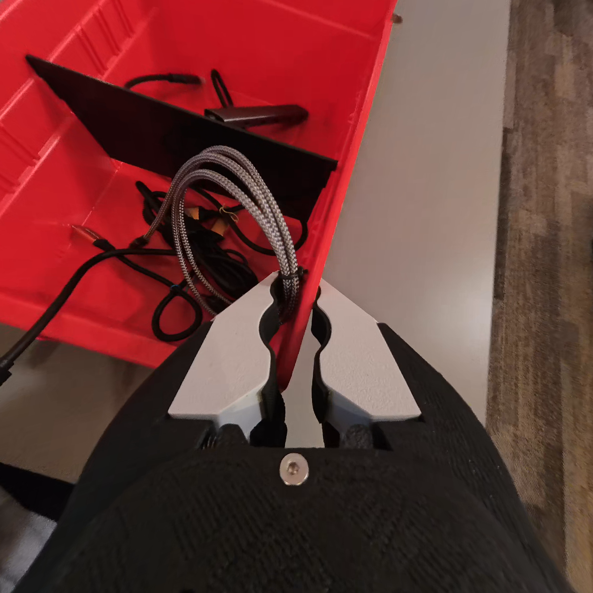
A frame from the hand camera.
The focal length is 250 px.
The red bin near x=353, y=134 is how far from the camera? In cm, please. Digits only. 13.9
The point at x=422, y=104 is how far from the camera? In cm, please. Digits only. 30.1
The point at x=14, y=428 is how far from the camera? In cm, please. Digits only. 17.0
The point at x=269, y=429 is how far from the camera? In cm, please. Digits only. 18.0
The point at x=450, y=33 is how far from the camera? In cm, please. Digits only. 34.3
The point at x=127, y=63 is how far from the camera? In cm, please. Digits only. 20.5
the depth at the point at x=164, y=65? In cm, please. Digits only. 23.9
